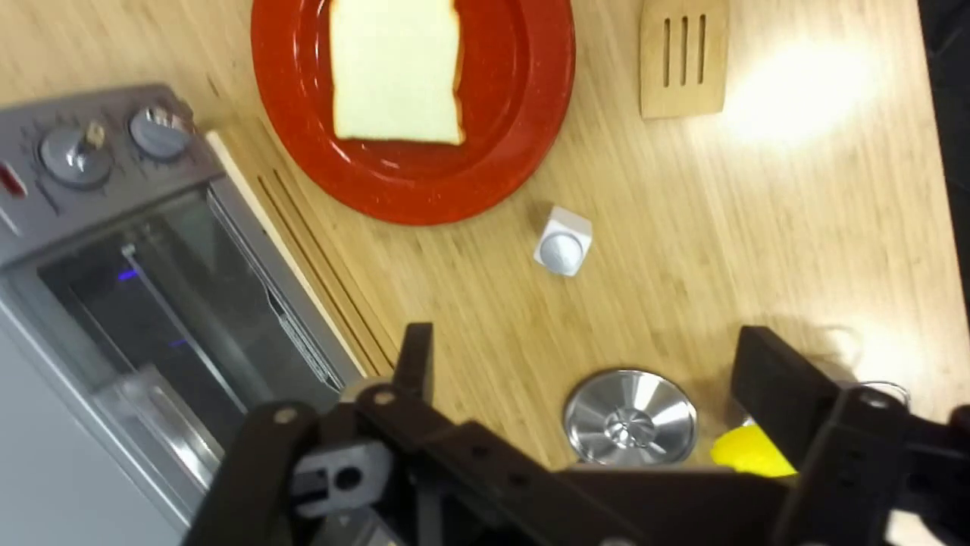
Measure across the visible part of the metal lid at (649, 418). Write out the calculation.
Actual span ≈ 12.2 cm
Edges: (564, 418), (696, 418)
Span in pixels = 696 - 564 = 132 px
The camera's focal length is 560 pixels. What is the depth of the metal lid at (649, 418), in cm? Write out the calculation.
Distance from the camera = focal length * actual span / span in pixels = 560 * 12.2 / 132 = 51.8 cm
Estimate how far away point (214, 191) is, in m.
0.450
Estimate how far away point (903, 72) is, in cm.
37.8
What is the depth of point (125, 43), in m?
0.495
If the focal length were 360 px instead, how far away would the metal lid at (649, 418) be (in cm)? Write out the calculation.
Distance from the camera = focal length * actual span / span in pixels = 360 * 12.2 / 132 = 33.3 cm
